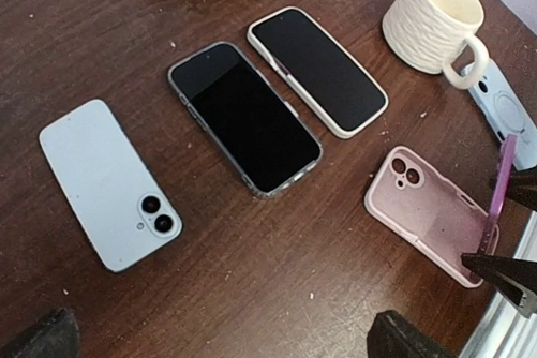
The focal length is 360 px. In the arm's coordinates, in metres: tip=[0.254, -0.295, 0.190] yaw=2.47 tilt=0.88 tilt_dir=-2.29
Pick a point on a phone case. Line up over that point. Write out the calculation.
Phone case: pixel (105, 180)
Spot straight below the gripper: (208, 321)
Gap right in the image ≈ -0.087 m
Gap up in the image ≈ 0.108 m
Image right, in the arm's axes = (cos(yaw), sin(yaw)) = (cos(2.47), sin(2.47)) = (-0.783, 0.622)
Image up, in the arm's axes = (-sin(yaw), cos(yaw)) = (-0.622, -0.783)
Move = gap right × image right + gap up × image up = -0.087 × (-0.783, 0.622) + 0.108 × (-0.622, -0.783) = (0.001, -0.139) m
New position = tip + move = (0.254, -0.295) + (0.001, -0.139) = (0.255, -0.434) m
Distance to move = √(0.001² + (-0.139)²) = 0.139 m
Lined up already (within 0.02 m)? 0.139 ≥ 0.02, so no
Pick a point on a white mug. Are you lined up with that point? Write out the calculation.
White mug: pixel (436, 15)
Spot straight below the gripper: (208, 321)
Gap right in the image ≈ 0.216 m
Gap up in the image ≈ 0.260 m
Image right, in the arm's axes = (cos(yaw), sin(yaw)) = (cos(2.47), sin(2.47)) = (-0.783, 0.622)
Image up, in the arm's axes = (-sin(yaw), cos(yaw)) = (-0.622, -0.783)
Move = gap right × image right + gap up × image up = 0.216 × (-0.783, 0.622) + 0.260 × (-0.622, -0.783) = (-0.331, -0.069) m
New position = tip + move = (0.254, -0.295) + (-0.331, -0.069) = (-0.077, -0.364) m
Distance to move = √((-0.331)² + (-0.069)²) = 0.338 m
Lined up (within 0.02 m)? 0.338 ≥ 0.02, so no
